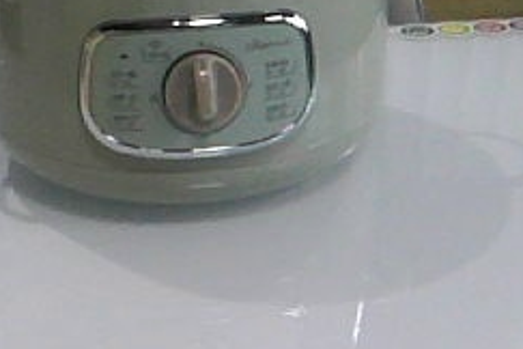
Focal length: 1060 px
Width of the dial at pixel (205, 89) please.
About 4.1 centimetres.
